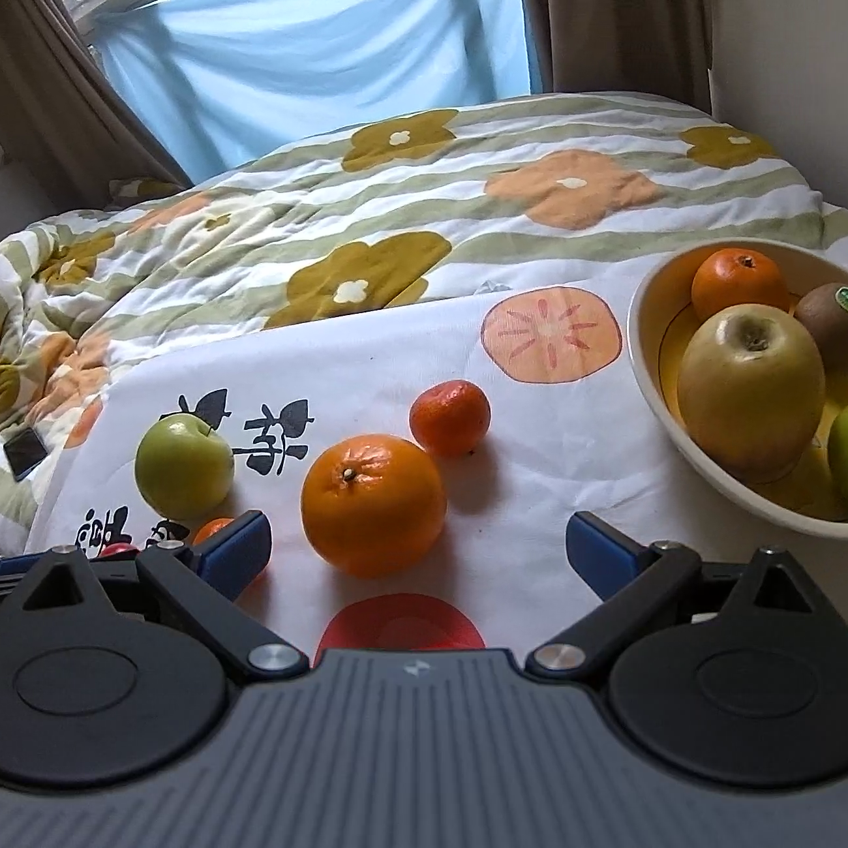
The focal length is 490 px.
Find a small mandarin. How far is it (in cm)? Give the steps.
Location: (451, 418)
Opposite edges: (436, 385), (466, 454)
Span in the image = sqrt((466 - 436)**2 + (454 - 385)**2) = 75 px
Physical span ~ 3.6 cm
Depth = focal length * physical span / span in the image = 490 * 3.6 / 75 = 23.5 cm
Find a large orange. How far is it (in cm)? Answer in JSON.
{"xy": [374, 506], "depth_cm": 18.1}
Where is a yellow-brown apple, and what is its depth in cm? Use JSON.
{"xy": [751, 385], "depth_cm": 15.4}
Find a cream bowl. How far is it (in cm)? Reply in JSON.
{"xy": [657, 392], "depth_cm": 19.3}
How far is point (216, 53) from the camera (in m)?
1.127
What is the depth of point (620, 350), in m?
0.254
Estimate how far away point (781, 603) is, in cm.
6.6
